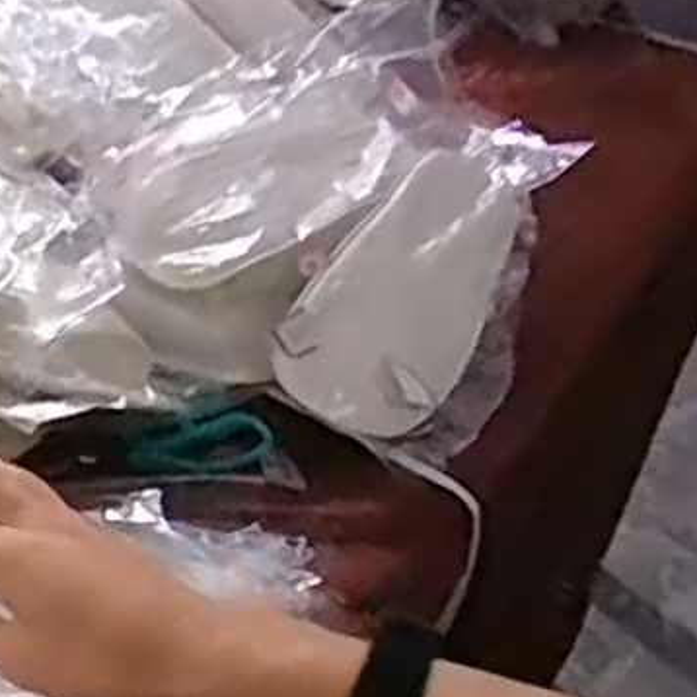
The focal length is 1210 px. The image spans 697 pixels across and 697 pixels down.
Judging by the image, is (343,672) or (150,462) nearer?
(343,672)

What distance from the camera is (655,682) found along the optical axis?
5.987 ft

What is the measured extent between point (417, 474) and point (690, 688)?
52.12 inches

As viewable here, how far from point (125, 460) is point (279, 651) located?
239 mm

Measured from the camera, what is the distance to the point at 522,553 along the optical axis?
148.9 centimetres

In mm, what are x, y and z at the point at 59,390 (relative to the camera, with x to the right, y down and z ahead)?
(-142, 20, 581)

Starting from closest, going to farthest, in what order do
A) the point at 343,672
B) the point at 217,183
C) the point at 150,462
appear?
the point at 343,672, the point at 150,462, the point at 217,183

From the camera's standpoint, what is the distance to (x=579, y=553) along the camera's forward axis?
148.8 cm

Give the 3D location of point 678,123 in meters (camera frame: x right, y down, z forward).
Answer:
(0.310, -0.211, 1.254)

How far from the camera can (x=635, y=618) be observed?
1.802m

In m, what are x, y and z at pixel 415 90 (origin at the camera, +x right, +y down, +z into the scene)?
(0.050, -0.207, 1.033)

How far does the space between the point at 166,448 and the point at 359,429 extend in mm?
104

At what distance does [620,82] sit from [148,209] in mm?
708

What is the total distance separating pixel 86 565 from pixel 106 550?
0.013 metres

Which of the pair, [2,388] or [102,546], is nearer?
[102,546]

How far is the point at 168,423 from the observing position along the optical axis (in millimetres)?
639

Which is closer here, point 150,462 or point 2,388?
point 2,388

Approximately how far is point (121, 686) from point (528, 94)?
3.053ft

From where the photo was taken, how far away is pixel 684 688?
182.0cm

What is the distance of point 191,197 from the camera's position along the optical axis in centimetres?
68.0

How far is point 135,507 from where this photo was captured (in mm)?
580

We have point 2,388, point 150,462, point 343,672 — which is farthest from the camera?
point 150,462

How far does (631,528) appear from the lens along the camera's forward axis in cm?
183.3
